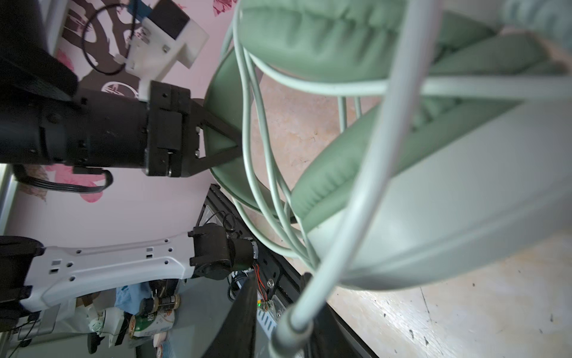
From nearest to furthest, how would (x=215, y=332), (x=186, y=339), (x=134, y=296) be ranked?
1. (x=215, y=332)
2. (x=186, y=339)
3. (x=134, y=296)

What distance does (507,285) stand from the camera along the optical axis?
0.653ft

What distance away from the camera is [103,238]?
1.814 ft

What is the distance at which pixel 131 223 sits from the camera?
1.921 ft

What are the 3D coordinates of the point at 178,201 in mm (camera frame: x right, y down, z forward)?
(-321, 96, 650)

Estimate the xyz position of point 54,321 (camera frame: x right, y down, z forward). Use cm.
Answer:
(-64.9, 41.4, 58.3)

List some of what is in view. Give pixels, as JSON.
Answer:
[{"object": "pale cord", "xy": [368, 173]}, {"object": "headband", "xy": [222, 102]}]

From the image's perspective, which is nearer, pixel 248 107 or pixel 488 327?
pixel 248 107

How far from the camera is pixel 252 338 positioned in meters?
0.074

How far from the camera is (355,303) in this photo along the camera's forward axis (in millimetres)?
292

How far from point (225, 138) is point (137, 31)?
0.111 m

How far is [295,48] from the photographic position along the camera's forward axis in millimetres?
65

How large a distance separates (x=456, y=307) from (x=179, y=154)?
322 mm

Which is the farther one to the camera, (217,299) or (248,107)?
(217,299)

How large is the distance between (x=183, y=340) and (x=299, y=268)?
482 millimetres

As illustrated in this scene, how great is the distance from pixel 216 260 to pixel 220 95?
0.893 ft

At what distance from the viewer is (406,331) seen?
0.245m

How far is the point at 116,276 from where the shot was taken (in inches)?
11.38
